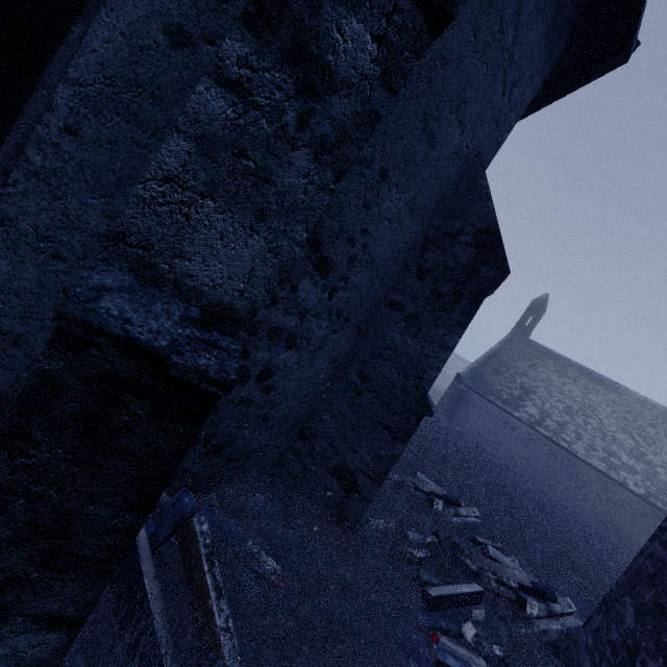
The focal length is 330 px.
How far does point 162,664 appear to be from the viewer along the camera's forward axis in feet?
6.40

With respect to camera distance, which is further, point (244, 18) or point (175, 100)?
point (175, 100)

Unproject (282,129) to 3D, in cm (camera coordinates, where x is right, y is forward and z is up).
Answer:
(-20, 132, 80)

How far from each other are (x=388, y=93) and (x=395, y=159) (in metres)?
1.77

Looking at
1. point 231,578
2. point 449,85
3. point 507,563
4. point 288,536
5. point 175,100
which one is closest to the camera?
point 175,100

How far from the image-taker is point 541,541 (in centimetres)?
875

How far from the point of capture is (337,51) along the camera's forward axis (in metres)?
1.32

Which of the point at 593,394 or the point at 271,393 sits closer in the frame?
the point at 271,393

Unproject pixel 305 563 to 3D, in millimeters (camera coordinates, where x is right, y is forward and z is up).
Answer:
(-294, 3551, -2447)

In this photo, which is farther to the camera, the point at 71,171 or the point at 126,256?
the point at 71,171

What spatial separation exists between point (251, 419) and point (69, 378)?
2.49 metres

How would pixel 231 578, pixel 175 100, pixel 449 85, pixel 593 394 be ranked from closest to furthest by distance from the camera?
1. pixel 175 100
2. pixel 231 578
3. pixel 449 85
4. pixel 593 394

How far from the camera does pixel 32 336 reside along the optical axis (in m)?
2.17

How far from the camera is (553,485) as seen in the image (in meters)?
20.5

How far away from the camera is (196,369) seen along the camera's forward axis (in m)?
1.22

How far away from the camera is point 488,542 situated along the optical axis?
650cm

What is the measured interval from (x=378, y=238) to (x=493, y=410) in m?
23.1

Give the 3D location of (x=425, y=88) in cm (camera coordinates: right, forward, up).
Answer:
(80, 290, 214)

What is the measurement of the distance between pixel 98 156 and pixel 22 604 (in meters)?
2.29

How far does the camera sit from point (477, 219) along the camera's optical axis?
3988 millimetres

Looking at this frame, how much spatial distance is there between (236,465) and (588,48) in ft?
22.6

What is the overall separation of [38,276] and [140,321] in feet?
5.14

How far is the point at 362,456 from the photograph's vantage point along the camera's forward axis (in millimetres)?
4188
